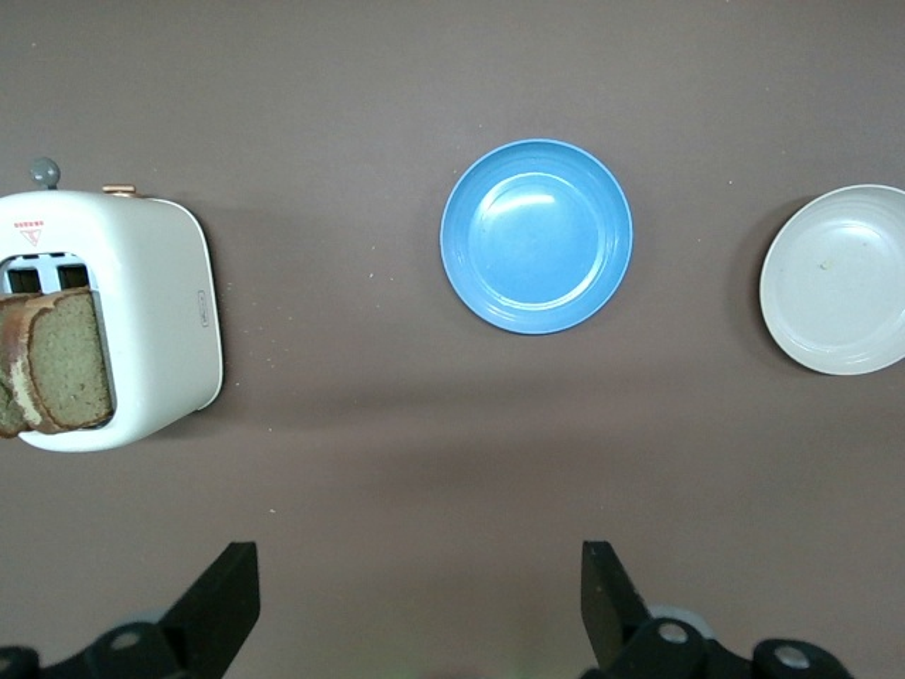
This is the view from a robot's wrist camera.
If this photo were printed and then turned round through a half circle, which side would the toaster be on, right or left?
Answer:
Right
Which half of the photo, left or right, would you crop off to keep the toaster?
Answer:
Right
